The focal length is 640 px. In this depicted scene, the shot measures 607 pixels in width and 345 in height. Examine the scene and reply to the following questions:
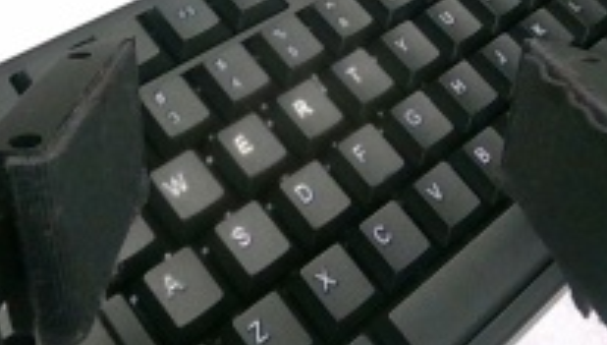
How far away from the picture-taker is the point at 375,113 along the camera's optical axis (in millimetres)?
172

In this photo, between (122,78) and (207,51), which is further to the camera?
(207,51)

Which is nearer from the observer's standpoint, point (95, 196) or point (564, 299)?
point (95, 196)

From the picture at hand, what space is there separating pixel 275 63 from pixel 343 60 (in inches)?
0.73

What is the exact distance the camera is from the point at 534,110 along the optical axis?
0.331ft

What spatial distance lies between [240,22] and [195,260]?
0.070 metres

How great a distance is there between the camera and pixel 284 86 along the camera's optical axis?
16.9 cm

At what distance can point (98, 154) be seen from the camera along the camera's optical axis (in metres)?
0.091

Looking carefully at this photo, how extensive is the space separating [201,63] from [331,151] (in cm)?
4.0

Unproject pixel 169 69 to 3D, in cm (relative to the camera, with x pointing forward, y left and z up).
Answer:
(16.5, 3.5, 2.7)

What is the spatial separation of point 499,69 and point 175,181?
0.098m

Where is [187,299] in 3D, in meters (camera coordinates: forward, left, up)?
(0.137, 0.025, -0.027)

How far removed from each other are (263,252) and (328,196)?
2.2cm

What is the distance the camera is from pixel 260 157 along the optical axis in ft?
0.508

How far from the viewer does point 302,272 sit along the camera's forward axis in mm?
144

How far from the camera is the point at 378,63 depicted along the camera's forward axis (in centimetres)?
18.2

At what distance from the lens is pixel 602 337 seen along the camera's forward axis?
0.566 feet

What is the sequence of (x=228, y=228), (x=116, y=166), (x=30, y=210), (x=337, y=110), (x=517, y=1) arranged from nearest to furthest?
(x=30, y=210), (x=116, y=166), (x=228, y=228), (x=337, y=110), (x=517, y=1)

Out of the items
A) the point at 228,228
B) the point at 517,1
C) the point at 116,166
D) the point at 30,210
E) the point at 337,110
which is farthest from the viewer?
the point at 517,1

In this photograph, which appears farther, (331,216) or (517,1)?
(517,1)

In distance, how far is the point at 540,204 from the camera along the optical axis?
0.330ft

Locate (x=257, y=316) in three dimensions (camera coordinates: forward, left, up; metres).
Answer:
(0.138, 0.010, -0.031)
